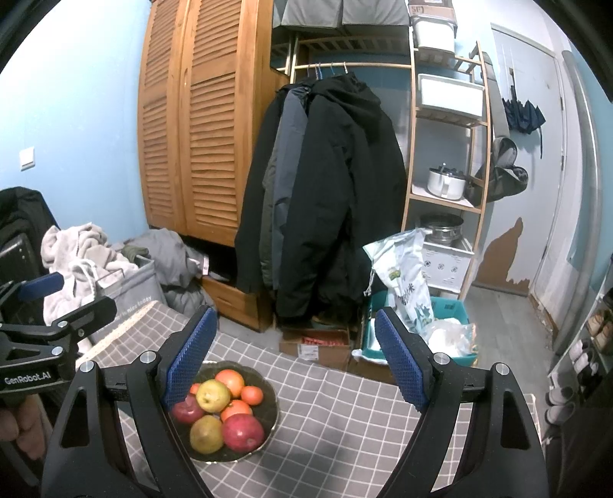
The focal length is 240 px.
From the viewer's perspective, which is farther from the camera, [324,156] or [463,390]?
[324,156]

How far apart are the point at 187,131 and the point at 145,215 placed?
62.5cm

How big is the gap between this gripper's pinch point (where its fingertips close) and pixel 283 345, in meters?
0.77

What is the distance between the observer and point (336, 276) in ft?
2.47

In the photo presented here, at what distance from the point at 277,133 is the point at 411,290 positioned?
24.74 inches

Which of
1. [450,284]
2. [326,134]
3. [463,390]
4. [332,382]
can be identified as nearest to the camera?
[463,390]

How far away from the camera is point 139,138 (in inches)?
37.44

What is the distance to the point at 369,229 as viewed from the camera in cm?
65.1

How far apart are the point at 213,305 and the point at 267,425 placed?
0.84 meters

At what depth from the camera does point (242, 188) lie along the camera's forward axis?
0.79 m

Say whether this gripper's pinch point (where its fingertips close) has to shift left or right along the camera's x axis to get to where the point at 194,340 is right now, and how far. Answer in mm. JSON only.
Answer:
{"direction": "left", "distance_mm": 43}

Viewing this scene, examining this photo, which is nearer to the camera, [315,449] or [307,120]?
[315,449]

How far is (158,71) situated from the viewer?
2.442 ft

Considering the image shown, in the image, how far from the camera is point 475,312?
1132 mm

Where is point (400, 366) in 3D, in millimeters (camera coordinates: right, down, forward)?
(42, 48, 81)

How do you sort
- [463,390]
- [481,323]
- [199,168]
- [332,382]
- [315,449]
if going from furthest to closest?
1. [481,323]
2. [199,168]
3. [332,382]
4. [315,449]
5. [463,390]

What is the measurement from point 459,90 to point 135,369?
0.88 meters

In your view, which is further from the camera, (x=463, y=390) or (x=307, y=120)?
(x=307, y=120)

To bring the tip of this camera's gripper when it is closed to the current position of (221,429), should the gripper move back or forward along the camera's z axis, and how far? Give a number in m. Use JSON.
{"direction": "forward", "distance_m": 0.171}

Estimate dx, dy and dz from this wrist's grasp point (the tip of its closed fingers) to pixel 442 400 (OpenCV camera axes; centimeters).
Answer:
(4.5, 1.1, -7.7)

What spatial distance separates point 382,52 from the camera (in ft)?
2.44

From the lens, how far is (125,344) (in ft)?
1.59

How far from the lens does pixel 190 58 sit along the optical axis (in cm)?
66.0

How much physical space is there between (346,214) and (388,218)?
159mm

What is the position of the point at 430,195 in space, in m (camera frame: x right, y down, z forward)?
(0.473, -0.187, 0.728)

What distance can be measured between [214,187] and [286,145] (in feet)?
1.18

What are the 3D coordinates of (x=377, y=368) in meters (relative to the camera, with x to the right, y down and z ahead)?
(0.230, 0.340, 0.577)
